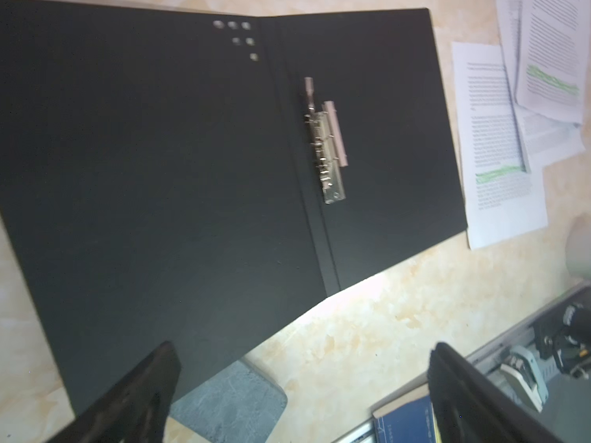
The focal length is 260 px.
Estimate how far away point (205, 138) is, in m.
0.27
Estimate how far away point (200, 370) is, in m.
0.24
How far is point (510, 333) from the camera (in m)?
0.46
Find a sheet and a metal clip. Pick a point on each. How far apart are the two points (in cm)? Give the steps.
Sheet: at (505, 194), depth ~ 44.5 cm
Metal clip: at (321, 120), depth ~ 30.1 cm
Difference across the image ~ 32.9 cm
Depth difference = 44.5 - 30.1 = 14.4 cm
Straight-line distance = sqrt(difference across the image**2 + depth difference**2) = sqrt(32.9**2 + 14.4**2) = 35.9 cm
